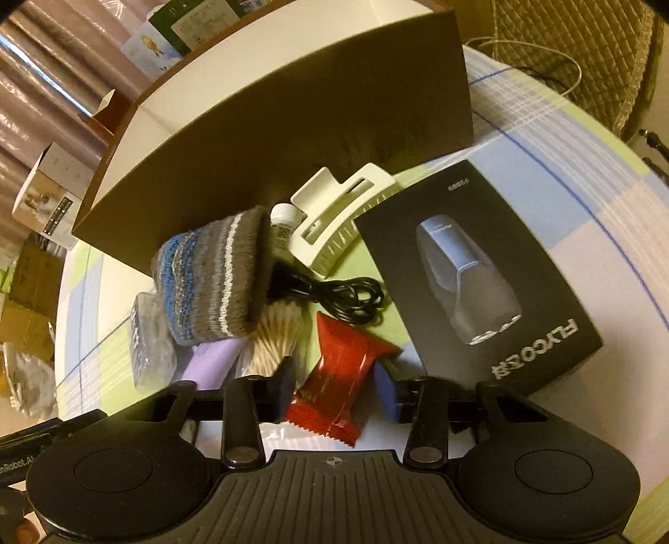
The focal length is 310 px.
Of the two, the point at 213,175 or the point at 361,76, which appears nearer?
the point at 361,76

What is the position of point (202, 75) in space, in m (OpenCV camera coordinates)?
(-0.173, -0.280, 0.313)

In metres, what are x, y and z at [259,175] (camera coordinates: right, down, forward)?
(-0.053, -0.082, 0.209)

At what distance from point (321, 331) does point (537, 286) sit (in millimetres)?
112

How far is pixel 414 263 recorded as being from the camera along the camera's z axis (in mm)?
149

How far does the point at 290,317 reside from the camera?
0.675 ft

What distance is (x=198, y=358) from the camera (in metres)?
0.20

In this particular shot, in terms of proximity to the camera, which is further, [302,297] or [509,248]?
[302,297]

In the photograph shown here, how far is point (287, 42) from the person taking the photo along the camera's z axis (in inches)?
11.75

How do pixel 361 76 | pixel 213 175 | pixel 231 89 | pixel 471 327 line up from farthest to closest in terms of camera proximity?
pixel 231 89 > pixel 213 175 > pixel 361 76 > pixel 471 327

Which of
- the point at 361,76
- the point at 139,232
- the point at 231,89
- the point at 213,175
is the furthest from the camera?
the point at 231,89

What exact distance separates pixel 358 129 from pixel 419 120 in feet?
0.14

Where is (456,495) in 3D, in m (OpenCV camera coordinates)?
(0.022, 0.037, 0.044)

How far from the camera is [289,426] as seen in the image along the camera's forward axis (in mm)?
190

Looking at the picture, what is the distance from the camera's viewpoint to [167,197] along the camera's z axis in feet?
0.68

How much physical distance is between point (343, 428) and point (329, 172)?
0.555 ft

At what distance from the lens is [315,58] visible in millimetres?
136

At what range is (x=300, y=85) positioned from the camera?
0.493 feet

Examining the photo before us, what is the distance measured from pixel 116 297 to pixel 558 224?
1.567 ft

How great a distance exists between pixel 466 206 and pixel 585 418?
0.14 meters

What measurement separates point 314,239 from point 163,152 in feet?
0.40

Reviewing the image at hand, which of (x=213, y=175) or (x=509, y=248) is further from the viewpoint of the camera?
(x=213, y=175)

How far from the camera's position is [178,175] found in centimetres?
19.0
